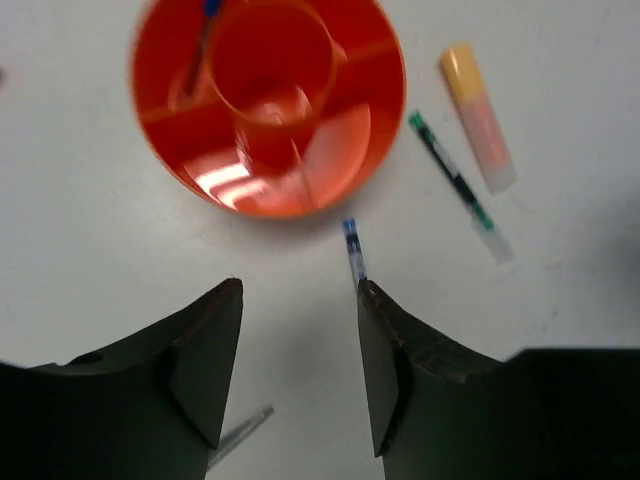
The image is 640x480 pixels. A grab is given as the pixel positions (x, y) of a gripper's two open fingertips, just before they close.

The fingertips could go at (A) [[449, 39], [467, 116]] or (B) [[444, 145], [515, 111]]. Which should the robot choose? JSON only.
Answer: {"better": "B", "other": "finger_hits_object"}

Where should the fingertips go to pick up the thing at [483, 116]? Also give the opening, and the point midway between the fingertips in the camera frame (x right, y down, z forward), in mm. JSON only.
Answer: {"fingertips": [[450, 127], [499, 105]], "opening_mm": 46, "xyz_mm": [132, -103, 316]}

